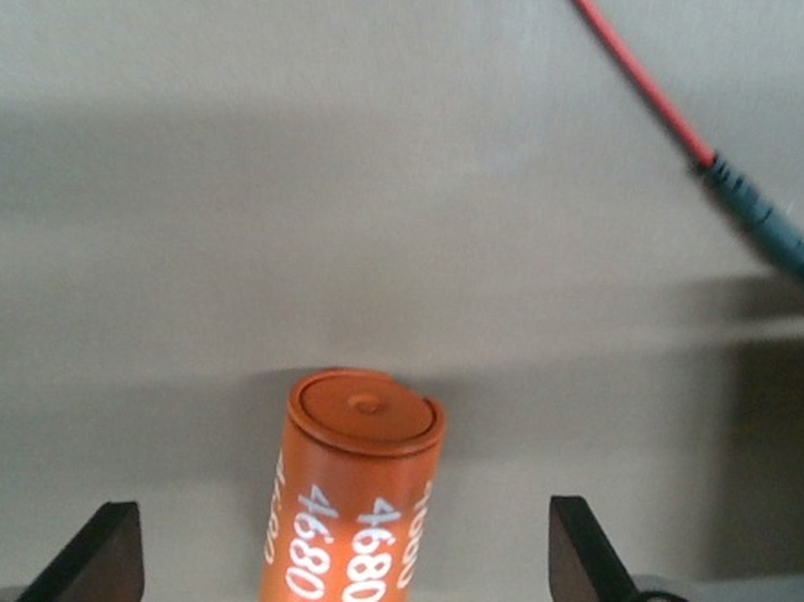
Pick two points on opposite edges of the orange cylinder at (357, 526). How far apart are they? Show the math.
Real span ≈ 4.3 cm
Edges: (271, 511), (420, 538)
Apparent span = √((420 − 271)² + (538 − 511)²) = 151 px
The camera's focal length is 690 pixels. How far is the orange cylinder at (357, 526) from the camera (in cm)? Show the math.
Distance = focal length × real span / apparent span = 690 × 4.3 / 151 = 19.6 cm
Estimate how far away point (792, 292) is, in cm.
21.8
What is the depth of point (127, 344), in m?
0.21
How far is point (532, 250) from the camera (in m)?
0.21
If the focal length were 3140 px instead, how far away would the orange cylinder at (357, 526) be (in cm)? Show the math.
Distance = focal length × real span / apparent span = 3140 × 4.3 / 151 = 89.4 cm
